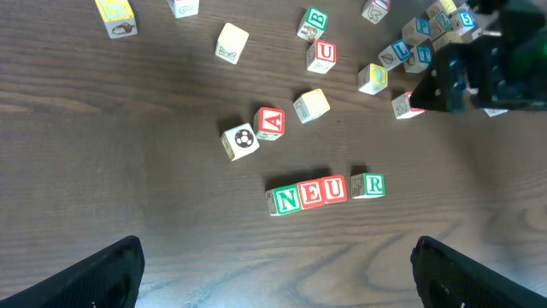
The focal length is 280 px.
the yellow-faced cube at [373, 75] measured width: 4 cm
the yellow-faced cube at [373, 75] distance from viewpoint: 38 cm
